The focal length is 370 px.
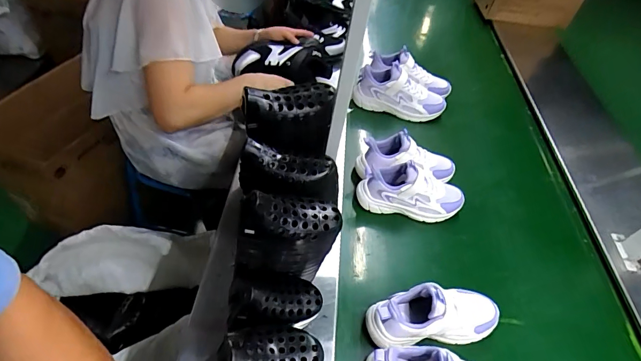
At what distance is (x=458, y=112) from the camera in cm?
106.2

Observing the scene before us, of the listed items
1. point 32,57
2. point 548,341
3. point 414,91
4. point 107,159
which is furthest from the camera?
point 32,57

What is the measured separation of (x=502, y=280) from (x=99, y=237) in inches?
41.31

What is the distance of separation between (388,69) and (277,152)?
1.972 feet

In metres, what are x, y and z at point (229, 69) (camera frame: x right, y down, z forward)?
(-0.309, -0.376, 1.268)

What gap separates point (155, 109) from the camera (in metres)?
0.764

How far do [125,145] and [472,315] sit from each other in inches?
36.42

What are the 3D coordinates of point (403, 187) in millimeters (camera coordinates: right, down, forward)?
(171, 15, 765)

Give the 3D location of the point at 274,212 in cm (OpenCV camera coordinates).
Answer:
(-5.8, 4.1, 47.5)

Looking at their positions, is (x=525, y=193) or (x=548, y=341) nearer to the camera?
(x=548, y=341)

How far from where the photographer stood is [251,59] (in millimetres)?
987

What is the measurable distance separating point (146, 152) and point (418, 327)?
78.7cm

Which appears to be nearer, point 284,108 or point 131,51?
point 284,108

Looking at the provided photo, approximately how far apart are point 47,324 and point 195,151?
73.9 cm

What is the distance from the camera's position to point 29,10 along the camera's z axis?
1861 mm

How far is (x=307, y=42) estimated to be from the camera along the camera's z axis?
1043mm

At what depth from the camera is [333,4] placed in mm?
1127

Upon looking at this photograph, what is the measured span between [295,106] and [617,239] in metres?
0.765

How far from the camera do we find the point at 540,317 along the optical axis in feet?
2.291

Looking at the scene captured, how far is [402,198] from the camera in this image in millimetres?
783

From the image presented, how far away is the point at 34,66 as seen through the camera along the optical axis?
6.011 ft

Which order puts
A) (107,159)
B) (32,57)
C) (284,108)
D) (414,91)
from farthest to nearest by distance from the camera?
(32,57), (107,159), (414,91), (284,108)

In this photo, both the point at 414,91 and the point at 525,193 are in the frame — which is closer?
the point at 525,193
